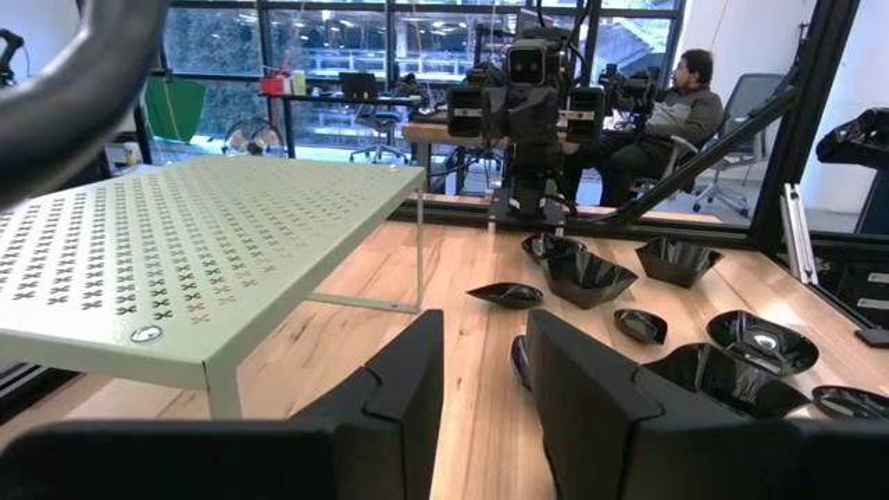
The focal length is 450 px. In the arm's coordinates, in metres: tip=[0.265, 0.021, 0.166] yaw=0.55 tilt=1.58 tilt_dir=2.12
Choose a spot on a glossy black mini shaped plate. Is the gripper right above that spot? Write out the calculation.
Glossy black mini shaped plate: at (757, 340)
Going straight down, the gripper lands at: (485, 432)
Gap right in the picture ≈ 0.277 m
Gap up in the picture ≈ 0.268 m
Picture right, in the arm's axes = (cos(yaw), sin(yaw)) = (cos(0.55), sin(0.55)) = (0.853, 0.523)
Picture up, in the arm's axes = (-sin(yaw), cos(yaw)) = (-0.523, 0.853)
Move = gap right × picture right + gap up × picture up = 0.277 × (0.853, 0.523) + 0.268 × (-0.523, 0.853) = (0.096, 0.373) m
Goal = tip + move = (0.265, 0.021) + (0.096, 0.373) = (0.361, 0.394) m
Distance to move = √(0.096² + 0.373²) = 0.385 m
Lined up (within 0.02 m)? 0.385 ≥ 0.02, so no
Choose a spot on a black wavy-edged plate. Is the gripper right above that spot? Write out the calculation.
Black wavy-edged plate: at (514, 296)
Going straight down, the gripper lands at: (485, 432)
Gap right in the picture ≈ 0.060 m
Gap up in the picture ≈ 0.351 m
Picture right, in the arm's axes = (cos(yaw), sin(yaw)) = (cos(0.55), sin(0.55)) = (0.853, 0.523)
Picture up, in the arm's axes = (-sin(yaw), cos(yaw)) = (-0.523, 0.853)
Move = gap right × picture right + gap up × picture up = 0.060 × (0.853, 0.523) + 0.351 × (-0.523, 0.853) = (-0.132, 0.331) m
Goal = tip + move = (0.265, 0.021) + (-0.132, 0.331) = (0.133, 0.352) m
Distance to move = √((-0.132)² + 0.331²) = 0.356 m
Lined up (within 0.02 m)? 0.356 ≥ 0.02, so no
